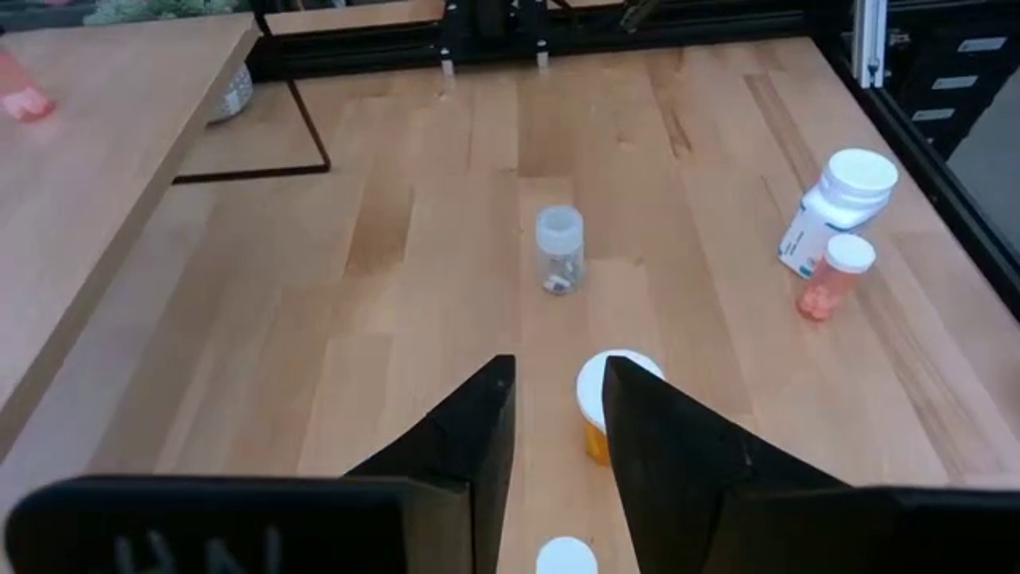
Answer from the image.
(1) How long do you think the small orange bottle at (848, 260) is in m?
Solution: Roughly 0.063 m.
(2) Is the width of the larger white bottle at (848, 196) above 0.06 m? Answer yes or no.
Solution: No.
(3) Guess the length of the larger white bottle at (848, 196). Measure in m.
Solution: Roughly 0.090 m.
